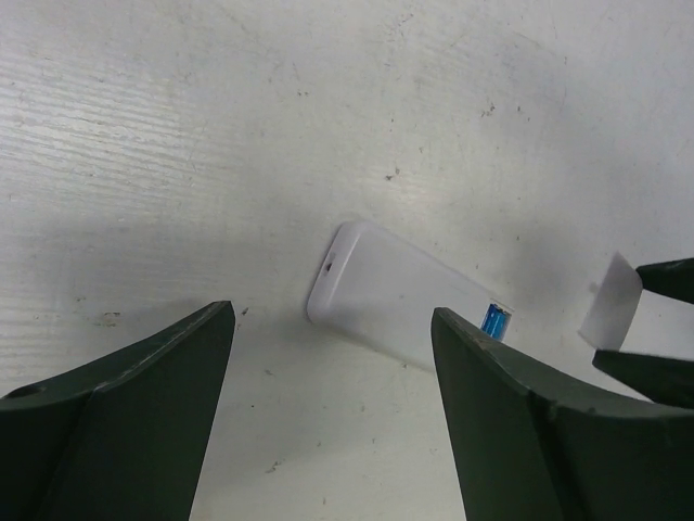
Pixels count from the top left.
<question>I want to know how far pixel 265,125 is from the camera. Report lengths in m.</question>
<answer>It's about 0.182 meters away.</answer>
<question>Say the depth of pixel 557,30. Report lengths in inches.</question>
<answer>Estimated at 10.6 inches.</answer>
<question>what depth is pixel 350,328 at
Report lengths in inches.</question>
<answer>Pixel 350,328 sits about 8.0 inches away.</answer>
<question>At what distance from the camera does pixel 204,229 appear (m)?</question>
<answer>Maybe 0.175 meters.</answer>
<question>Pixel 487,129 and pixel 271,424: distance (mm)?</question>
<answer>~200 millimeters</answer>
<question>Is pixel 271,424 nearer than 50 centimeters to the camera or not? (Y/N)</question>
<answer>Y</answer>
